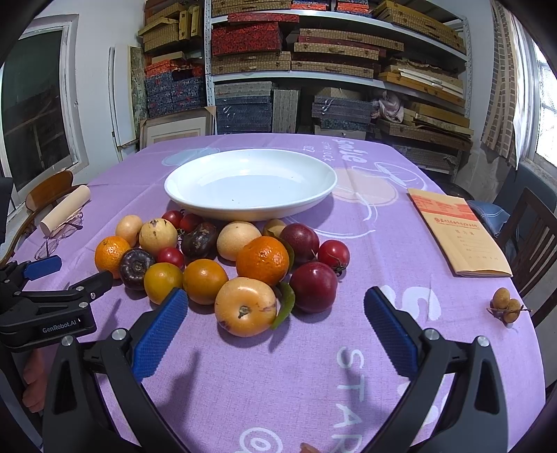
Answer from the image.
Of the point at (184, 267) and the point at (115, 179), which is a longer way from the camera?
Answer: The point at (115, 179).
Of the point at (311, 272) and the point at (330, 233), which is a longer way from the camera?
Answer: The point at (330, 233).
Of the point at (230, 173) and the point at (259, 312), which is a longer way from the camera?
Answer: The point at (230, 173).
Quick check: how far is the point at (230, 173) from the point at (115, 179)? Roughly is fine.
Answer: 35 cm.
If I drew a straight line from the point at (311, 272) to the point at (220, 260), how long would it be? Roughly is fine.
Answer: 10 cm.
